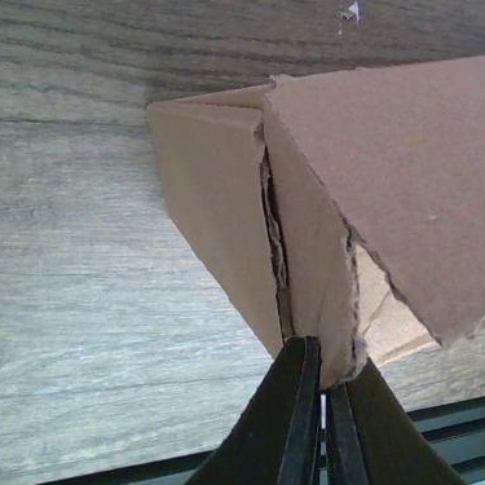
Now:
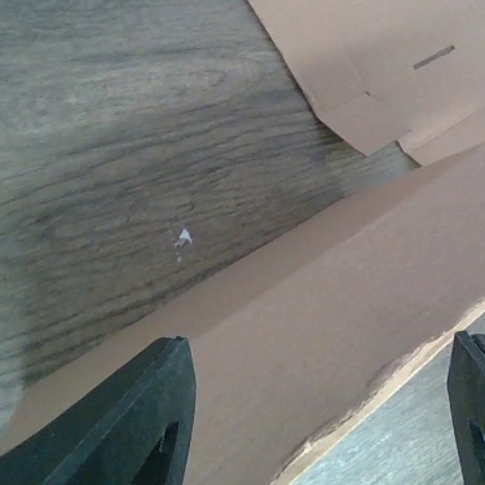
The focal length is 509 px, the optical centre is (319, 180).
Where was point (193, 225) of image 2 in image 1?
[366, 3]
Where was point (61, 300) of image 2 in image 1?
[209, 15]
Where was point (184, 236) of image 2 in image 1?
[353, 9]
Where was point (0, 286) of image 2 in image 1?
out of view
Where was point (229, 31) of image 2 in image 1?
out of view
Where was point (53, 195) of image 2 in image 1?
out of view
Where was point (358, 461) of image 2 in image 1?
hidden
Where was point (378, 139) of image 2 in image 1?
out of view
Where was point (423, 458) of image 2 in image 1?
out of view
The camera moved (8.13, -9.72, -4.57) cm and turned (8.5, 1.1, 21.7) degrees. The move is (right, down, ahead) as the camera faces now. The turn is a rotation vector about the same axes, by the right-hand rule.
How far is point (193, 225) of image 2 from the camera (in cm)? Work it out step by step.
Same point in image 1: (366, 3)
Lens distortion: small
Without the rotation = (366, 3) rotated by (-8.5, -1.1, -21.7) degrees = (303, 80)
Disparity in y = 80 - 225 = -145 px
Pixels from centre = 80 - 180 = -100 px
Depth = (focal length × move down - pixels from centre × move ahead) / disparity = (509 × (-9.72) - (-100) × (-4.57)) / (-145) = (-4947.48 - 457) / (-145) = -5404.48 / (-145) = 37.3 cm
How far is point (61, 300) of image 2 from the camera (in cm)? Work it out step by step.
Same point in image 1: (209, 15)
Lens distortion: small
Without the rotation = (209, 15) rotated by (-8.5, -1.1, -21.7) degrees = (164, 145)
Disparity in y = 145 - 300 = -155 px
Pixels from centre = 145 - 180 = -35 px
Depth = (focal length × move down - pixels from centre × move ahead) / disparity = (509 × (-9.72) - (-35) × (-4.57)) / (-155) = (-4947.48 - 159.95) / (-155) = -5107.43 / (-155) = 33.0 cm
